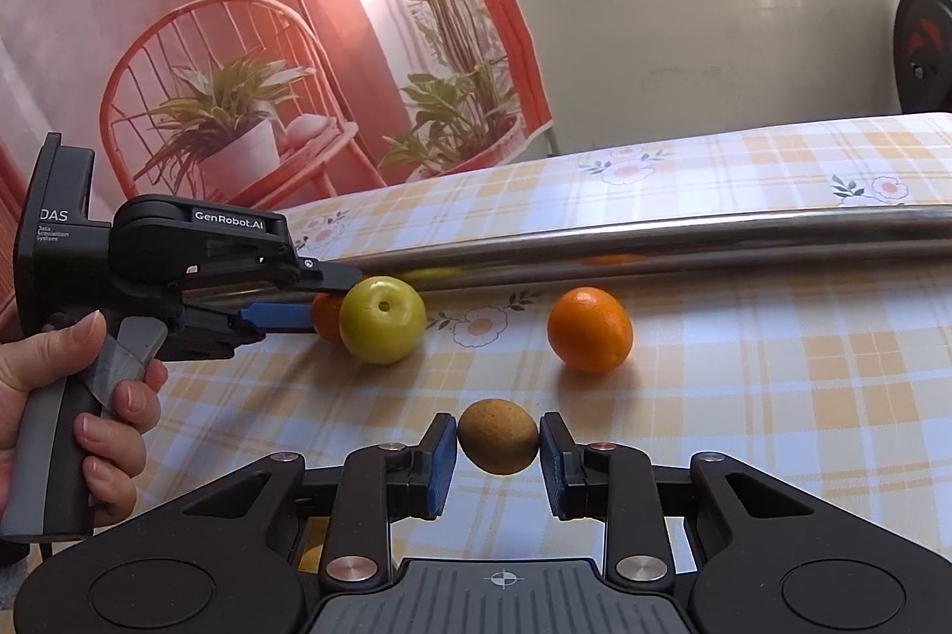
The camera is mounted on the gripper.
[request] Listing the long metal tube and the brown kiwi by position from left to right, someone accidentally reversed the order. Which ended up last, the long metal tube or the brown kiwi?
[reply] The brown kiwi.
[request] Considering only the long metal tube and the brown kiwi, is the brown kiwi in the background or the foreground?
[reply] The foreground.
[request] Suppose the photo is turned upside down. Does the brown kiwi end up nearer the bottom than the green apple?
[reply] No.
[request] Once the image is turned upside down by a half-turn rotation, is the green apple on the right or left of the long metal tube?
[reply] Right.
